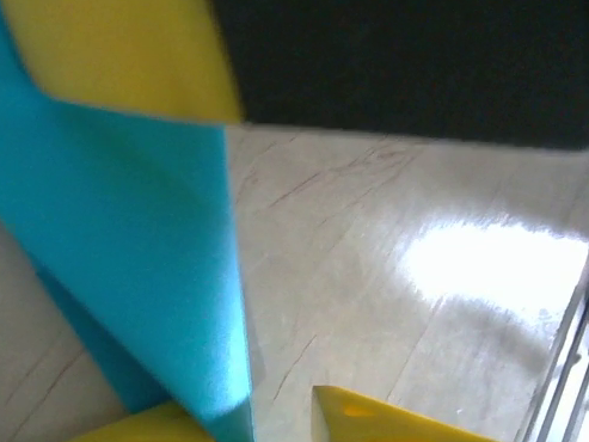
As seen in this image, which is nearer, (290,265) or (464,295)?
(290,265)

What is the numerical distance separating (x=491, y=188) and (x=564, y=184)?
0.238 feet

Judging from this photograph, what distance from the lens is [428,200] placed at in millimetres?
143

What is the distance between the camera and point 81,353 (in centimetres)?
7.5

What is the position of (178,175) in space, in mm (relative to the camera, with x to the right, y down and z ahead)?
(-20, -8, 80)

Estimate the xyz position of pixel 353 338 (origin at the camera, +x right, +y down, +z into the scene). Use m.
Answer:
(0.015, 0.031, 0.122)

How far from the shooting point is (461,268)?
0.520ft

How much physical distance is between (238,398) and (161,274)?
2.5 centimetres

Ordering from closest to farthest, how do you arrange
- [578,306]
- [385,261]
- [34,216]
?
[34,216] < [385,261] < [578,306]

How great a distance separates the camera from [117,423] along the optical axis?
0.072 m

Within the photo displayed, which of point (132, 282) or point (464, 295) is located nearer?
point (132, 282)

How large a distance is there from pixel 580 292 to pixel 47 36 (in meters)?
0.259

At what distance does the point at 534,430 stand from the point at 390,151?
6.28 inches

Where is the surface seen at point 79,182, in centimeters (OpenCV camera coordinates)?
(-3.3, -0.6, 7.0)

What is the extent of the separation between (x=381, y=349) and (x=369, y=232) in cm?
3.3

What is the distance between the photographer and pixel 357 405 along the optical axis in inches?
3.21

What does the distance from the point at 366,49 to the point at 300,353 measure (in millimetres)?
81

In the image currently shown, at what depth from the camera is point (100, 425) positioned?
77 millimetres

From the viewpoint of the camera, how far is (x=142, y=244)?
75 mm

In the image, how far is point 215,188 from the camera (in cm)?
8.5

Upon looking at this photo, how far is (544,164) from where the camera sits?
202 mm

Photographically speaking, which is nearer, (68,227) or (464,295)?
(68,227)

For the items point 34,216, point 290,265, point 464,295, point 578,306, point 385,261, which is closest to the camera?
point 34,216
